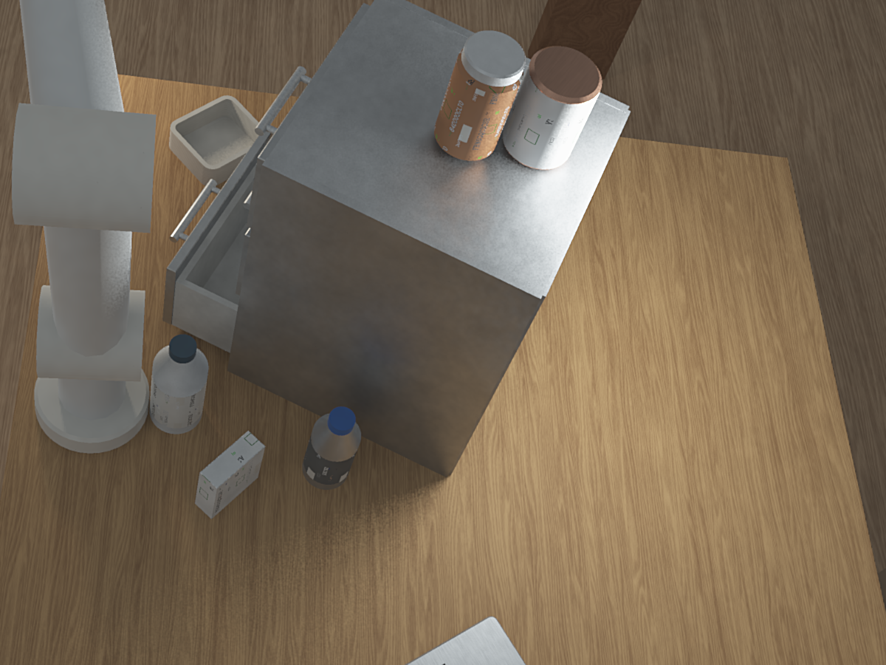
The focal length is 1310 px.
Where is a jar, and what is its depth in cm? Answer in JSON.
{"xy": [480, 95], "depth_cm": 124.0}
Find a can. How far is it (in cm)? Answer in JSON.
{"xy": [551, 107], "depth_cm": 126.1}
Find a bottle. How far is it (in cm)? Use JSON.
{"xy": [331, 449], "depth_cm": 147.1}
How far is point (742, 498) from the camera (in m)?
1.673
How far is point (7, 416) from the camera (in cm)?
231.1
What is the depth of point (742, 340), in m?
1.806
